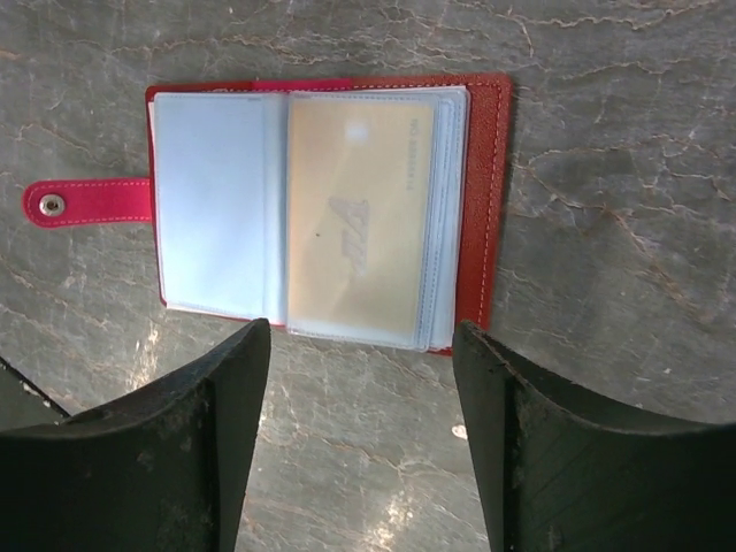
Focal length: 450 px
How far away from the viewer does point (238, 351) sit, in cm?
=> 11.4 centimetres
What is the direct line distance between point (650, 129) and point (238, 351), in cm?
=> 14.3 centimetres
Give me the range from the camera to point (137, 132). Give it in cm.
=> 21.4 centimetres
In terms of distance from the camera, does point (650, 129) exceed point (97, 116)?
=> No
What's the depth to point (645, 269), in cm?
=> 15.3 centimetres
